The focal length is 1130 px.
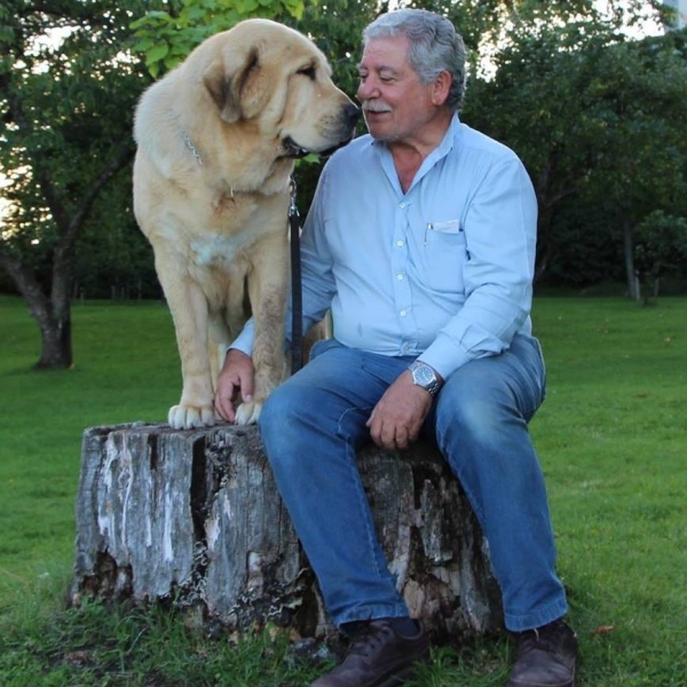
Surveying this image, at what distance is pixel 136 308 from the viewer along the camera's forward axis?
3117 centimetres

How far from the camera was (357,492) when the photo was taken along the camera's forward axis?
3002 millimetres

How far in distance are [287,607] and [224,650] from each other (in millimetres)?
216

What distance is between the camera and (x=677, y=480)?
22.9ft

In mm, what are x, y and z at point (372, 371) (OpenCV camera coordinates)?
(85, 82, 3271)

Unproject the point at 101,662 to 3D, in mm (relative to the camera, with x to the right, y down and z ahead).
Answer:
(-685, 901, 3182)

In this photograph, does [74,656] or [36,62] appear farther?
[36,62]

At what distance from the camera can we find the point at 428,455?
10.9ft

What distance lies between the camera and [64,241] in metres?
16.3

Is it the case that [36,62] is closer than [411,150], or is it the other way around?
[411,150]

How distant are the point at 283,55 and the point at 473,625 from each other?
1853 millimetres

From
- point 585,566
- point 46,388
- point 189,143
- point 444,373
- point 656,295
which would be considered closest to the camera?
point 444,373

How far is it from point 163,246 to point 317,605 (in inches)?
50.6

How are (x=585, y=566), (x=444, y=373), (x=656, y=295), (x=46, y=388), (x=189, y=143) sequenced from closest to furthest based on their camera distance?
(x=444, y=373) → (x=189, y=143) → (x=585, y=566) → (x=46, y=388) → (x=656, y=295)

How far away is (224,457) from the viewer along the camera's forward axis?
331 centimetres

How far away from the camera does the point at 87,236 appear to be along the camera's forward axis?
31.2 metres

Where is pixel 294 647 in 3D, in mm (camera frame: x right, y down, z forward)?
(-140, 875, 3240)

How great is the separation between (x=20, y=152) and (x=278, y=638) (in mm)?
12411

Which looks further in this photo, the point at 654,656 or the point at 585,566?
the point at 585,566

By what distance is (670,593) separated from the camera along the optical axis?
406cm

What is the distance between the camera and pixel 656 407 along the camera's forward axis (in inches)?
421

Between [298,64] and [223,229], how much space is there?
0.58 metres

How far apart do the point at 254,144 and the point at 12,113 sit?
12.1 metres
